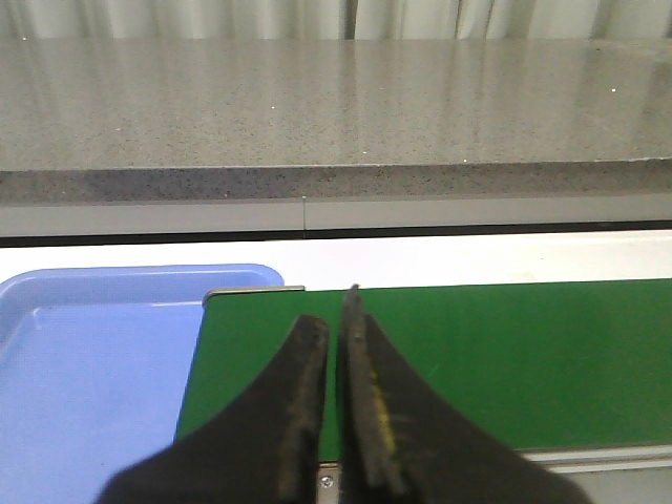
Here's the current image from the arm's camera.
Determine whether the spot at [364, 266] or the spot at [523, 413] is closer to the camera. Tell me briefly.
The spot at [523, 413], I think.
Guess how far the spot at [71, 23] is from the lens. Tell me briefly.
About 42.7 inches from the camera.
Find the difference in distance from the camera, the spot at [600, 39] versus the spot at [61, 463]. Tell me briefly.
The spot at [600, 39] is farther by 29.2 inches.
